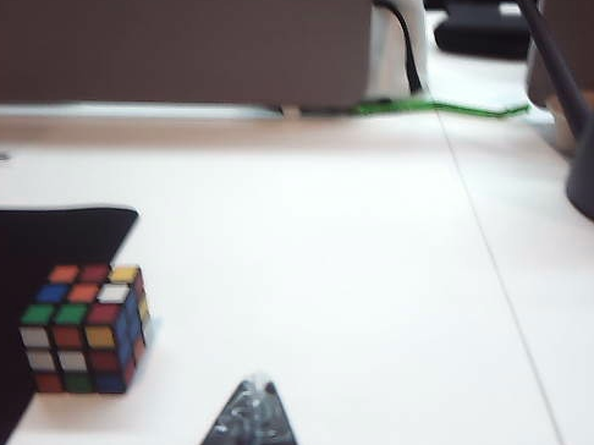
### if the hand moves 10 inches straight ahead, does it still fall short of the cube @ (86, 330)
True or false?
false

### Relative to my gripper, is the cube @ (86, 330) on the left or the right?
left

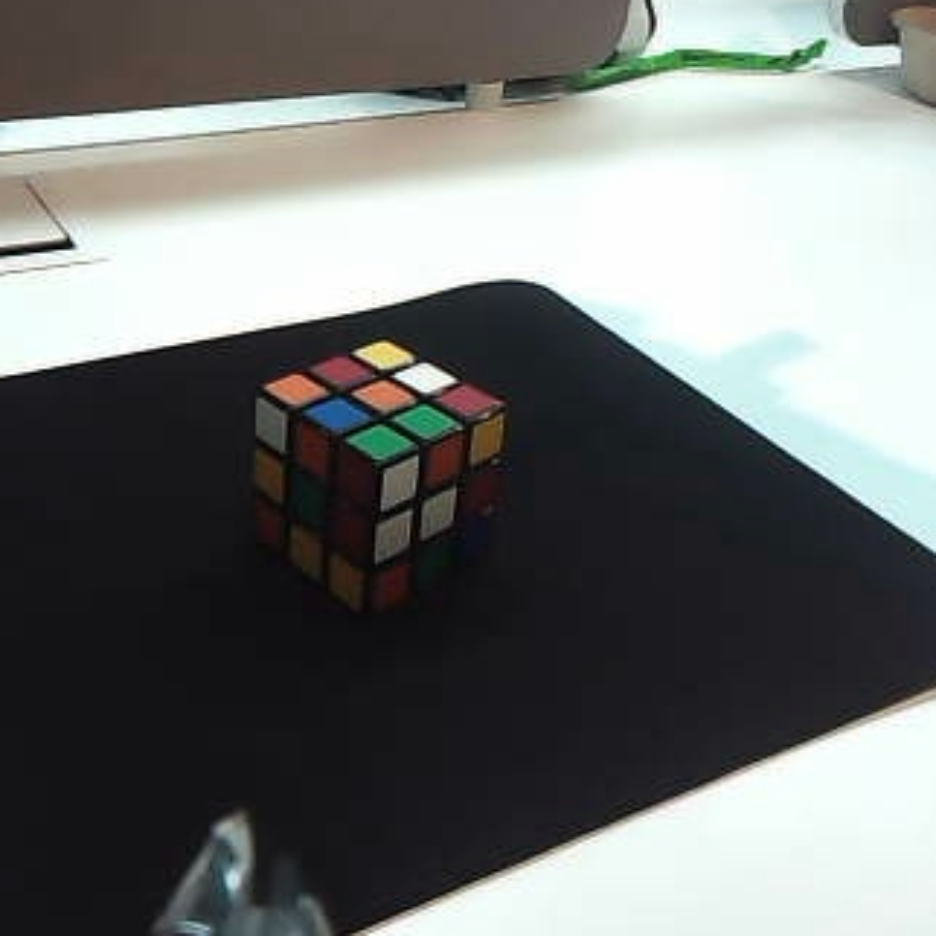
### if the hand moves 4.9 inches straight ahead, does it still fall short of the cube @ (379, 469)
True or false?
true

